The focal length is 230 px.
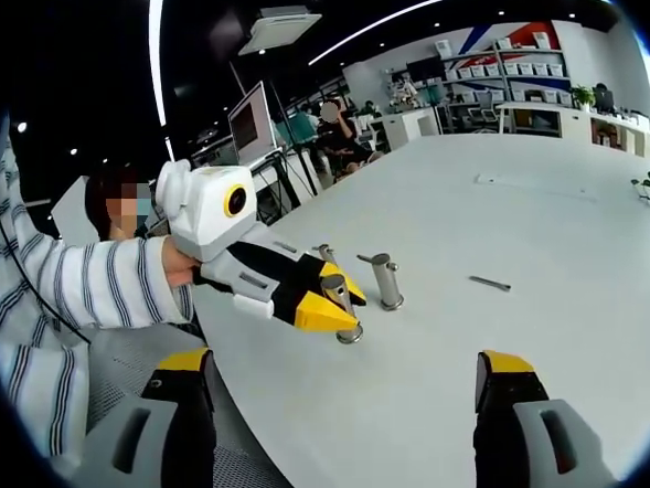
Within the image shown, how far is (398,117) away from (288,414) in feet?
12.079

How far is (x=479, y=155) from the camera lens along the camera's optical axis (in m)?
0.553

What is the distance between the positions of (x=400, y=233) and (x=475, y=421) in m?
0.298

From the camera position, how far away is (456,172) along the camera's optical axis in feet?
1.632

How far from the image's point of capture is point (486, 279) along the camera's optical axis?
0.216m

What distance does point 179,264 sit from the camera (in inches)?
7.61

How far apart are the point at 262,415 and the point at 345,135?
2.320 meters

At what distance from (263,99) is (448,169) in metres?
0.586

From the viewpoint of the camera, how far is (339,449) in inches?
5.21

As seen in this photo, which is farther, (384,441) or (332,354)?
(332,354)

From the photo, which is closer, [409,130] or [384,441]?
[384,441]

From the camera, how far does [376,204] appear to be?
1.619 feet

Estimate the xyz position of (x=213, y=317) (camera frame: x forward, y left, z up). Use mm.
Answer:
(362, 196, -126)

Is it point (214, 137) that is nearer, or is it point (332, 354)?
point (332, 354)

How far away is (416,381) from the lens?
16.3cm

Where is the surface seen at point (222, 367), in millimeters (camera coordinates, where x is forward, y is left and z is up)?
(256, 137, -160)

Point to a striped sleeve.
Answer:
[88, 292]

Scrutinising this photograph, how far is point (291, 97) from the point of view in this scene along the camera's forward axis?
174.7 centimetres
